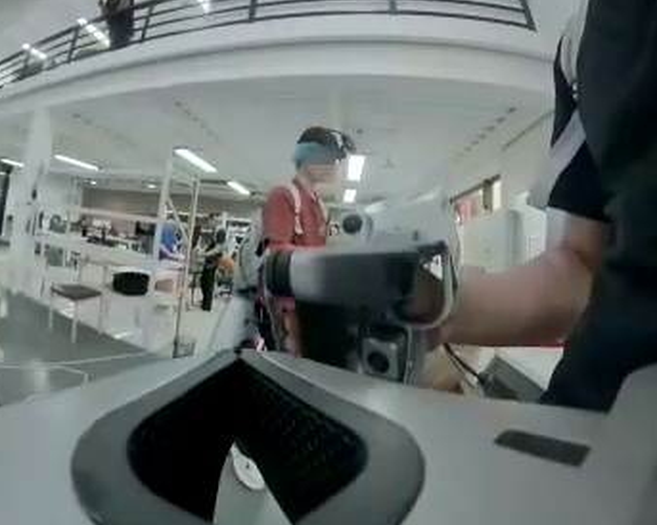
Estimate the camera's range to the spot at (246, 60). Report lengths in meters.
1.865

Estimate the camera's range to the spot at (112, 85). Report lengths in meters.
1.865

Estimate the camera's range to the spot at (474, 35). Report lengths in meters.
1.821

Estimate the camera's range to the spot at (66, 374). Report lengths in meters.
1.399

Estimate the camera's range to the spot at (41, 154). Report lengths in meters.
2.117

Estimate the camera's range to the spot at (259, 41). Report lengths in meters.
1.789

